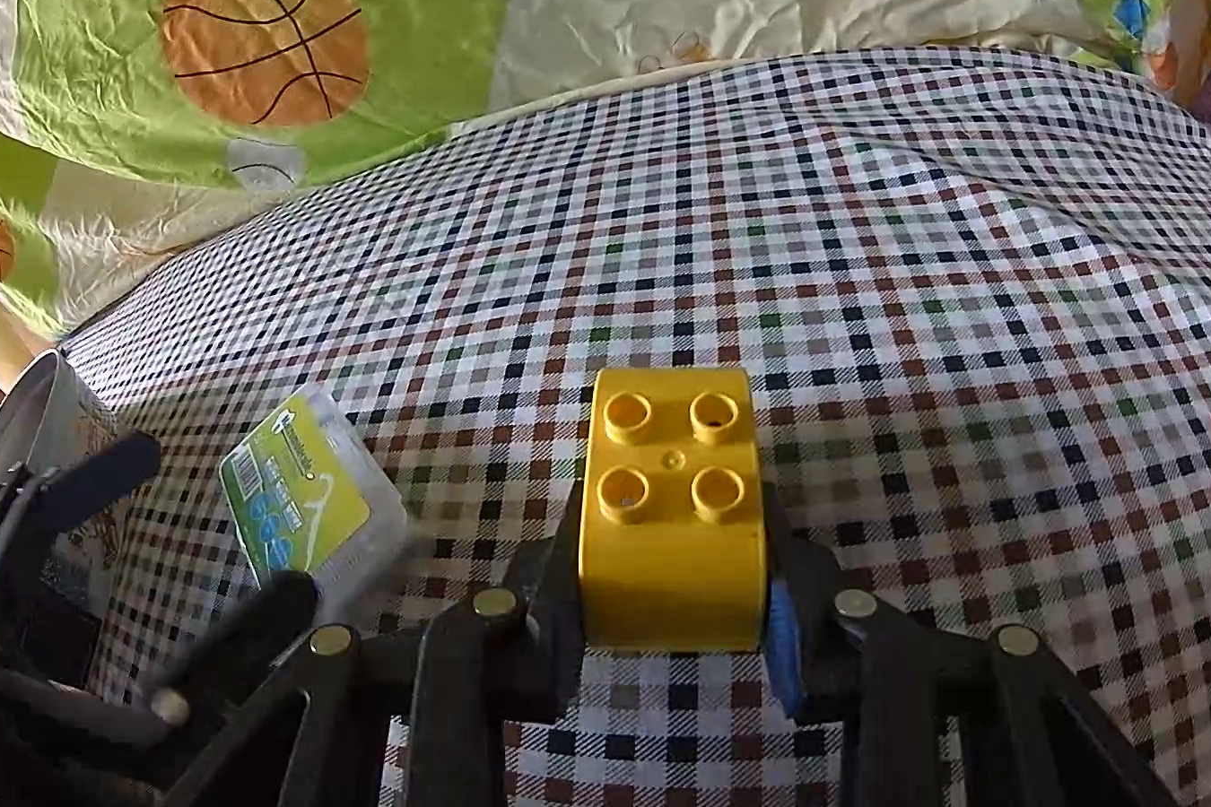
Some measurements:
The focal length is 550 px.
Suppose the robot is aiming for the yellow block @ (x=670, y=537) but is positioned above the green label @ (x=296, y=505) by mistake. To fix this, should it move left or right?
right
Should a rope on the green label @ (x=296, y=505) be pulled rightwards to centre it in the frame?
yes
